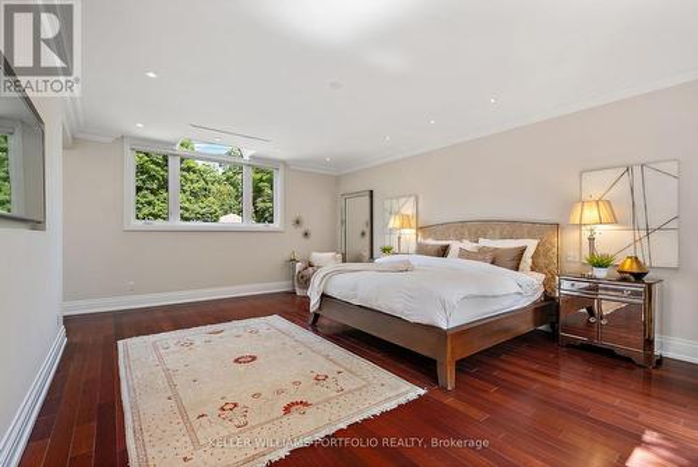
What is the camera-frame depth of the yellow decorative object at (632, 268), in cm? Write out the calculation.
Edge pixels: (621, 261), (647, 274)
True size across the line of sight ≈ 26.3 cm
Size in pixels = √((647 - 621)² + (274 - 261)²) = 29 px
Focal length ≈ 320 px
Depth = focal length × true size / size in pixels = 320 × 26.3 / 29 = 290.2 cm
